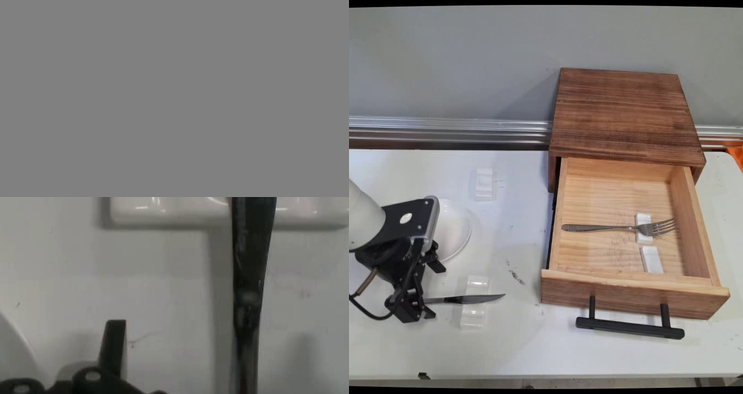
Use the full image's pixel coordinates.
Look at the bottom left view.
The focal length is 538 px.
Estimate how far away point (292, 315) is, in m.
0.23
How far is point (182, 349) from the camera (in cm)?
23.4
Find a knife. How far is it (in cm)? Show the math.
Pixel: (251, 239)
Endpoints: (232, 226), (272, 227)
Size in the image = √((272 − 232)² + (227 − 226)²) = 40 px
Real size ≈ 1.7 cm
Depth = focal length × real size / size in the image = 538 × 1.7 / 40 = 22.9 cm
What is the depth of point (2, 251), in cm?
23.3
